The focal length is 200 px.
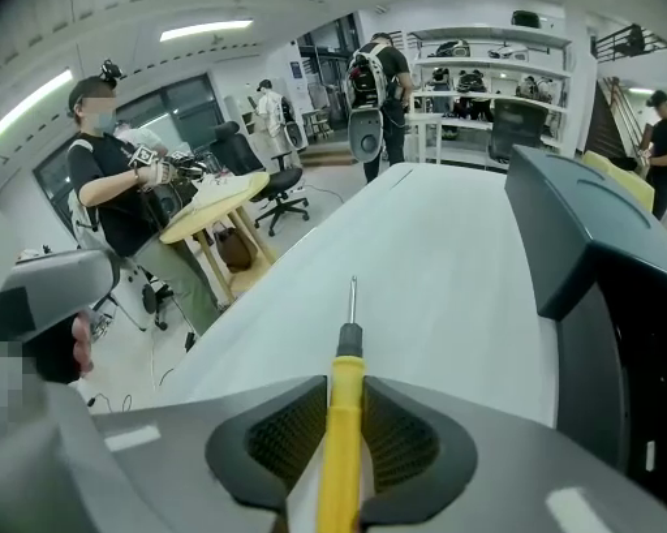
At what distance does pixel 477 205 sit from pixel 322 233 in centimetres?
20.4

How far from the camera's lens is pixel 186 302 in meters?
0.966

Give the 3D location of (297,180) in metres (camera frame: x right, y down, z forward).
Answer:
(-0.365, -0.870, 1.921)

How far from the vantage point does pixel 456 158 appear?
218.5 cm

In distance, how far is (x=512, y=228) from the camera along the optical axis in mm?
168

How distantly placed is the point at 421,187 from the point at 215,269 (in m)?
1.093

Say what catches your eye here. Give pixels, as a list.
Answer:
- screwdriver (339, 455)

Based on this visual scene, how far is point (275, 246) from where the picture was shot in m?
1.864

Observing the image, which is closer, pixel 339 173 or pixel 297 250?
pixel 297 250

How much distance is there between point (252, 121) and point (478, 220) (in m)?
4.542

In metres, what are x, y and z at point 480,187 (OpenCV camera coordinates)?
(0.220, -0.126, 0.247)

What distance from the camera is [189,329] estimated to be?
4.495 ft

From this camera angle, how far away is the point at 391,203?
0.844 feet

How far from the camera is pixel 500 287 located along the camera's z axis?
127 millimetres

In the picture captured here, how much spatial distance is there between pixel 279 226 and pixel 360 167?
5.802 ft

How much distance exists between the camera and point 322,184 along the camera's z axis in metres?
2.804

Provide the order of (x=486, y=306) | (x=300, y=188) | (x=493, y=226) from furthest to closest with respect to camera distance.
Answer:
1. (x=300, y=188)
2. (x=493, y=226)
3. (x=486, y=306)

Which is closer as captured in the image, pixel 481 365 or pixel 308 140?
pixel 481 365
